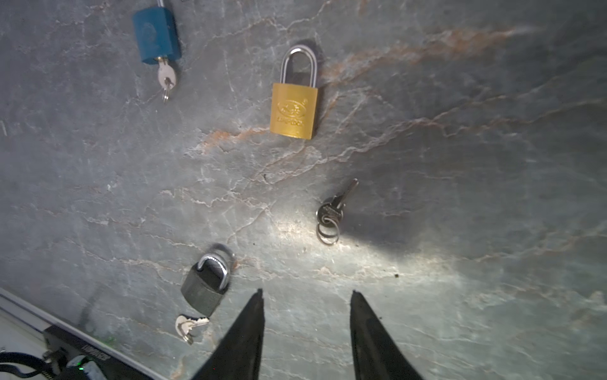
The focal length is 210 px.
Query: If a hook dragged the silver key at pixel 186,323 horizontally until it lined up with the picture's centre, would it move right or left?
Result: right
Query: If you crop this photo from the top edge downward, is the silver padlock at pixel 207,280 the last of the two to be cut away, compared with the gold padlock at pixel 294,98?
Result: yes
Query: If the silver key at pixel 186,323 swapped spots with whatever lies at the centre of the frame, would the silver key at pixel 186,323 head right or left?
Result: right
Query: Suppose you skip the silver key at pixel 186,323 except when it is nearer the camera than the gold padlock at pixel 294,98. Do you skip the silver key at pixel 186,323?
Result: yes
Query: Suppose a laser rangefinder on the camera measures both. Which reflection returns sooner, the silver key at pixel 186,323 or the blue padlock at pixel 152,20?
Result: the blue padlock
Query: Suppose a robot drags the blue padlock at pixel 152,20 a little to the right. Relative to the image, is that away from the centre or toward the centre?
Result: toward the centre
